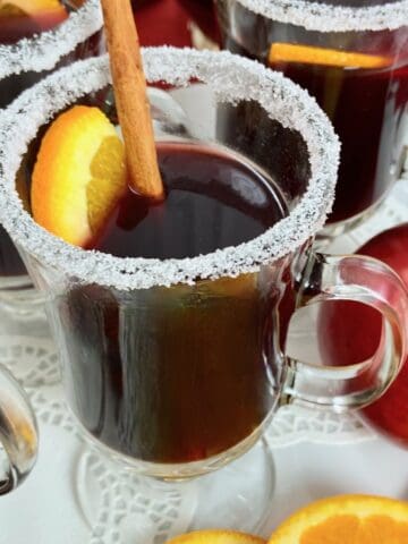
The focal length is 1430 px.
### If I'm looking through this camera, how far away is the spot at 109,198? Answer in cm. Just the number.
40.7

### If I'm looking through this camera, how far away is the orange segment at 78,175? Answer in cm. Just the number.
39.8

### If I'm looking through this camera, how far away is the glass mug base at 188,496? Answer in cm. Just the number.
45.1

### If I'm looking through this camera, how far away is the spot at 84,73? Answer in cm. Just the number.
41.4

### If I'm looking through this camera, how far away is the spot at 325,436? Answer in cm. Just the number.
46.4

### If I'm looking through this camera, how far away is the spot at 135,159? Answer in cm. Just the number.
40.4

